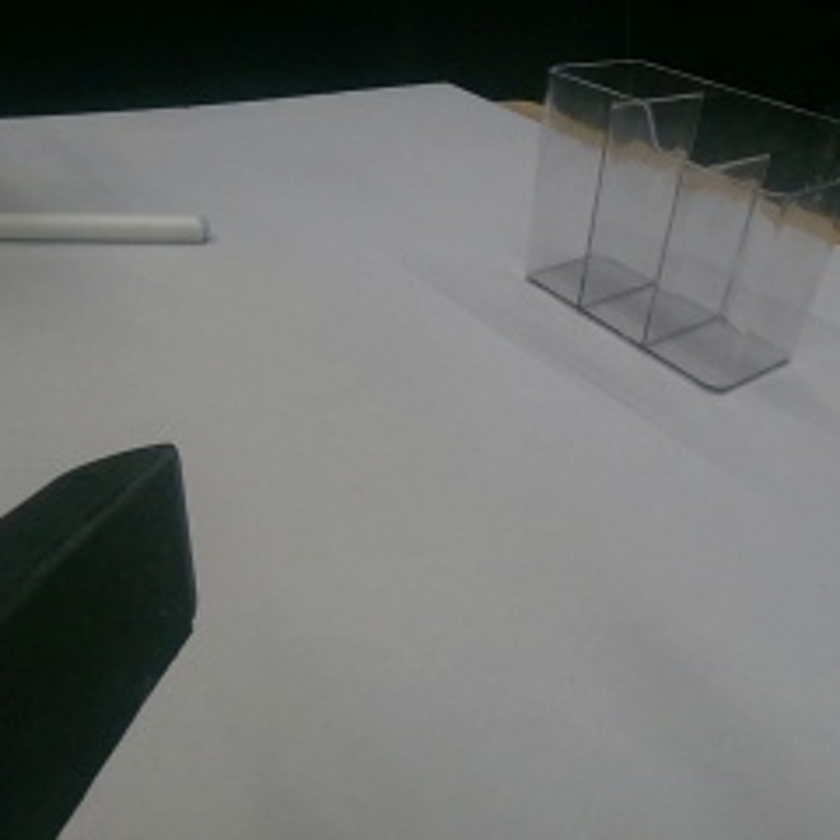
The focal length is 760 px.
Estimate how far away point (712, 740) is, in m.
0.186
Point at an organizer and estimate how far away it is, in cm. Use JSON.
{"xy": [694, 173], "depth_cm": 28.8}
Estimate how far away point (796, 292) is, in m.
0.309
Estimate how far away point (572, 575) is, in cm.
22.8
